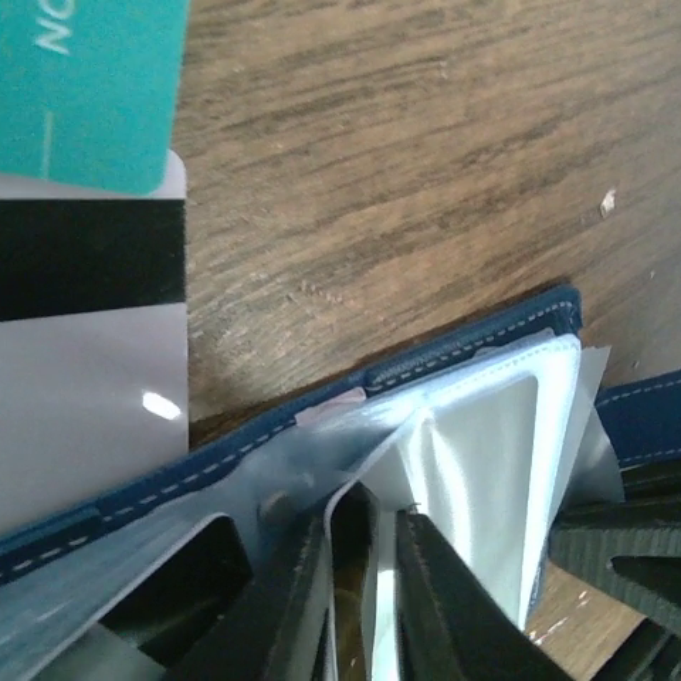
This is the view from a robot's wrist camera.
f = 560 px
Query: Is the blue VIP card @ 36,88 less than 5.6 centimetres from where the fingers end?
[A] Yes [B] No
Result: [B] No
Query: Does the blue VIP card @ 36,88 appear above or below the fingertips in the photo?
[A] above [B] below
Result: [A] above
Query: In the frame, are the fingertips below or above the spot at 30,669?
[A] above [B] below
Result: [A] above
